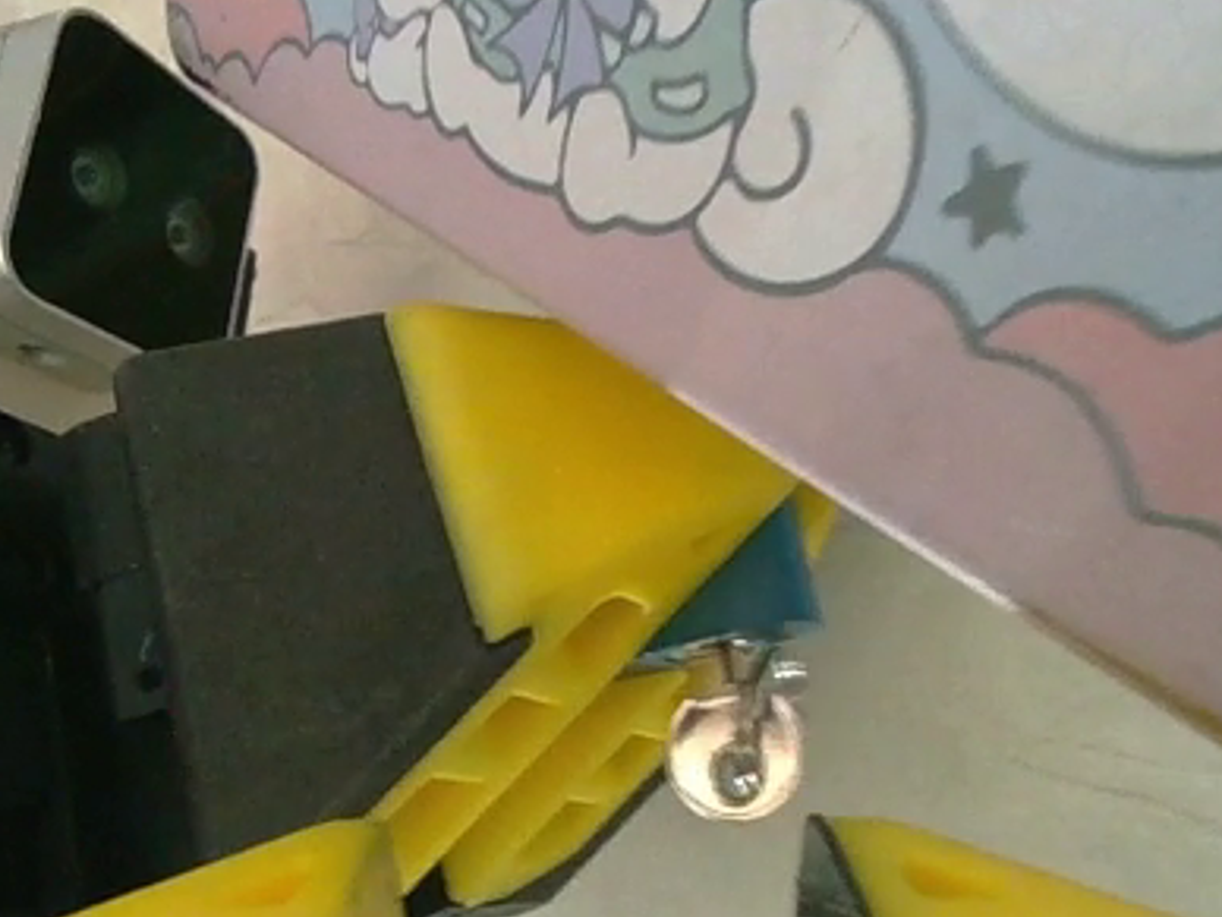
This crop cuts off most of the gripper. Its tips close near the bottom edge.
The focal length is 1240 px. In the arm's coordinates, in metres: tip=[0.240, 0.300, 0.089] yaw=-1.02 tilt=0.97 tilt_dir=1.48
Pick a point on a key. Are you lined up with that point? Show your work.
Key: pixel (729, 751)
Going straight down, the gripper lands at: (1116, 738)
Offset right in the picture ~ -0.014 m
Offset up in the picture ~ 0.004 m
Picture right, in the arm's axes = (cos(yaw), sin(yaw)) = (cos(-1.02), sin(-1.02)) = (0.523, -0.852)
Picture up, in the arm's axes = (-sin(yaw), cos(yaw)) = (0.852, 0.523)
Move = offset right * picture right + offset up * picture up = -0.014 * (0.523, -0.852) + 0.004 * (0.852, 0.523) = (-0.004, 0.014) m
New position = tip + move = (0.240, 0.300) + (-0.004, 0.014) = (0.236, 0.314) m
Distance to move = sqrt((-0.004)**2 + 0.014**2) = 0.015 m
Lined up (within 0.02 m)? 0.015 < 0.02, so yes
